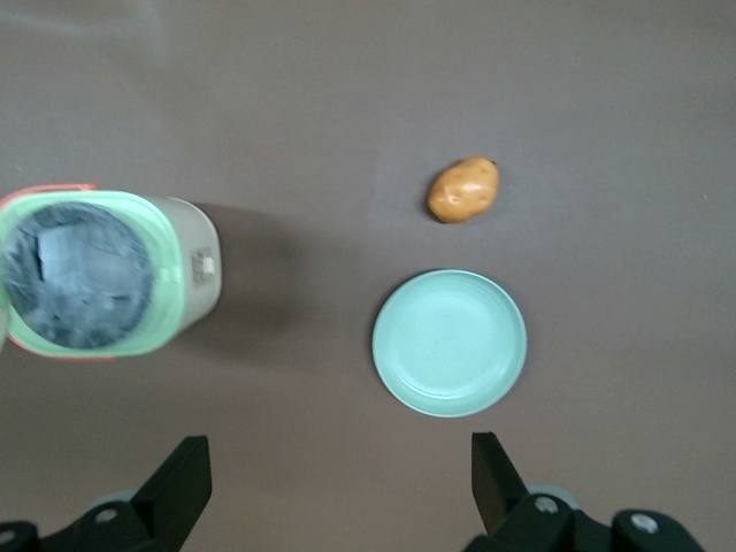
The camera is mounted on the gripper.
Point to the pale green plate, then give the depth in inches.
(x=450, y=342), 23.3 inches
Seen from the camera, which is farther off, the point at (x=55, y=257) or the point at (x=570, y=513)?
point at (x=55, y=257)
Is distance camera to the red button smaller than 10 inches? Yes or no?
not in view
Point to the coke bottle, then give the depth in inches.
coke bottle not found
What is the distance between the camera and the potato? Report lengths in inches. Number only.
20.5
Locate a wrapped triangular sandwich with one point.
no wrapped triangular sandwich in view
